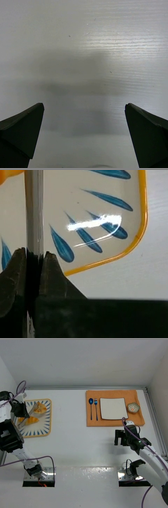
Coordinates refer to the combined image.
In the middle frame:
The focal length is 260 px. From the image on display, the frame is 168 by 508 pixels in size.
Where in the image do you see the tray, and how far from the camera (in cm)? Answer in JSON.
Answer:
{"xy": [138, 199], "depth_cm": 29.4}

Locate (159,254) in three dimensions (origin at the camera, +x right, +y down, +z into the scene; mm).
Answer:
(94, 0, 345)

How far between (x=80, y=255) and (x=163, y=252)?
4.48 inches

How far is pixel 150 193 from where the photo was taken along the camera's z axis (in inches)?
11.66

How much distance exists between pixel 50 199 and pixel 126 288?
0.164 metres

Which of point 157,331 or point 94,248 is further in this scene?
point 94,248

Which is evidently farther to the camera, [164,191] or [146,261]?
[146,261]

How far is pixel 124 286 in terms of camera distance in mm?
352

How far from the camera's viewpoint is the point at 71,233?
0.286 meters

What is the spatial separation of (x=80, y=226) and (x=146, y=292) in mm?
146

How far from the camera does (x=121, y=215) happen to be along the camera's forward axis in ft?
0.971

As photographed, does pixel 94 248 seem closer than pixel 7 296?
No

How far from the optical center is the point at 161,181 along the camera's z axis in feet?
0.964

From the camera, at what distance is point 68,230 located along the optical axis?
28.2 cm

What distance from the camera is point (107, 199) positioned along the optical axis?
0.281 metres

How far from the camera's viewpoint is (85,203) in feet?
0.901

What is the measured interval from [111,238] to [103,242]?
0.035 ft

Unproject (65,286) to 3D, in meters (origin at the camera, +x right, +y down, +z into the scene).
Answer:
(-0.007, 0.011, 0.096)
